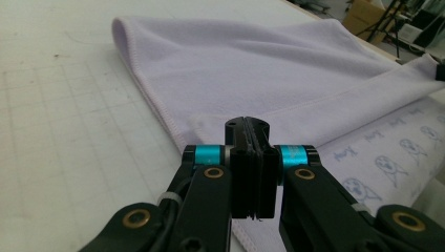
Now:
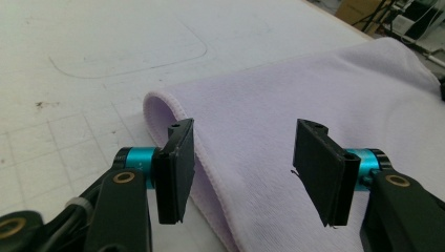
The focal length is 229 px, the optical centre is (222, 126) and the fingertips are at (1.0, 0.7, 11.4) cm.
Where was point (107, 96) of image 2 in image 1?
[103, 54]
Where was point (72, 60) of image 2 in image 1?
[81, 33]
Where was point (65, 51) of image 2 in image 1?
[76, 28]
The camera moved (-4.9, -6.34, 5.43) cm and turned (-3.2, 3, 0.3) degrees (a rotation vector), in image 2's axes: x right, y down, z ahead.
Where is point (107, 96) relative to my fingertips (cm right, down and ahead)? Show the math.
Same point in image 1: (103, 54)
Lens distortion: small
Without the rotation = (103, 54) rotated by (3.2, -3, -0.3) degrees = (84, 38)
Disparity in y = 38 - 96 = -58 px
Pixels from centre = 38 - 126 = -88 px
Depth = (focal length × move down - pixels from centre × move ahead) / disparity = (229 × (-6.34) - (-88) × 5.43) / (-58) = (-1451.86 - (-477.84)) / (-58) = -974.02 / (-58) = 16.8 cm
Right of the camera = (x - centre x) × depth / focal length = (107 - 222) × 16.8 / 229 = -8.4 cm
Down from the camera = (y - centre y) × depth / focal length = (96 - 126) × 16.8 / 229 = -2.2 cm
From the fingertips = (right, down, depth) - fingertips = (-8.4, -2.2, 16.8) - (1.0, 0.7, 11.4) = (-9.4, -2.9, 5.4) cm
Would the fingertips close on that exact spot? no
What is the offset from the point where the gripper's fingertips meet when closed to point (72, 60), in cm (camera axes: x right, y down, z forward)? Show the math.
Same point in image 1: (81, 33)
Lens distortion: small
Without the rotation = (81, 33) rotated by (3.2, -3, -0.3) degrees = (59, 15)
Disparity in y = 15 - 60 = -45 px
Pixels from centre = 15 - 126 = -111 px
Depth = (focal length × move down - pixels from centre × move ahead) / disparity = (229 × (-6.34) - (-111) × 5.43) / (-45) = (-1451.86 - (-602.73)) / (-45) = -849.13 / (-45) = 18.9 cm
Right of the camera ≈ -12.6 cm
Down from the camera ≈ -5.5 cm
From the fingertips = (right, down, depth) - fingertips = (-12.6, -5.5, 18.9) - (1.0, 0.7, 11.4) = (-13.6, -6.2, 7.5) cm
Would the fingertips close on that exact spot? no
